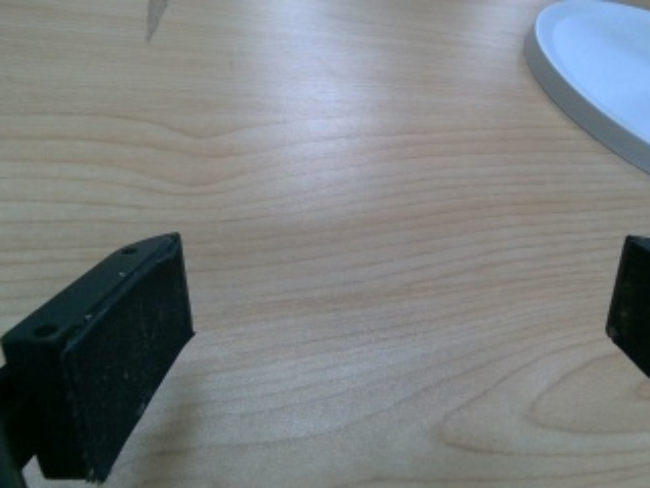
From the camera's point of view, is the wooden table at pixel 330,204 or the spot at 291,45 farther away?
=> The spot at 291,45, by depth.
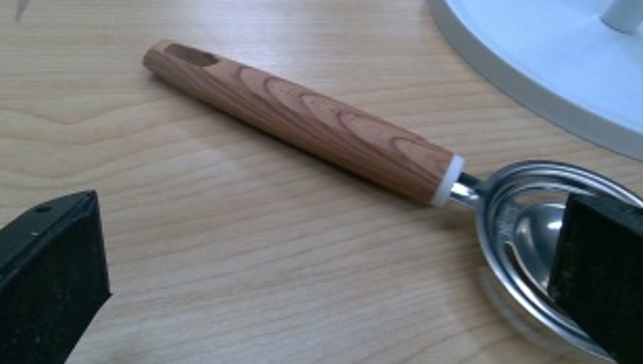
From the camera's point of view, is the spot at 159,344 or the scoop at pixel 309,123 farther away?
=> The scoop at pixel 309,123, by depth.
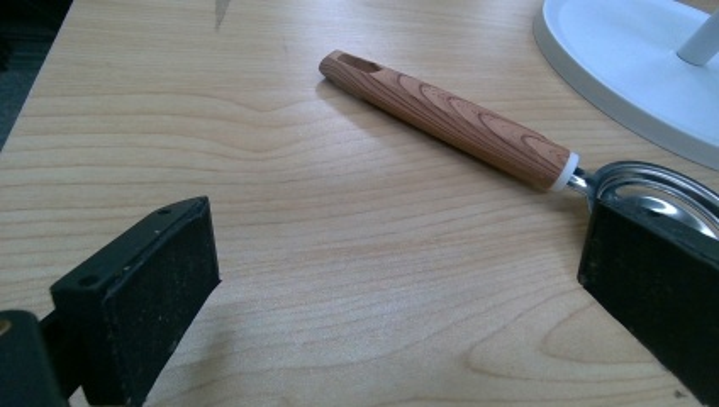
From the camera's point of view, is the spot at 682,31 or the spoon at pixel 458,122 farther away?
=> The spot at 682,31, by depth.
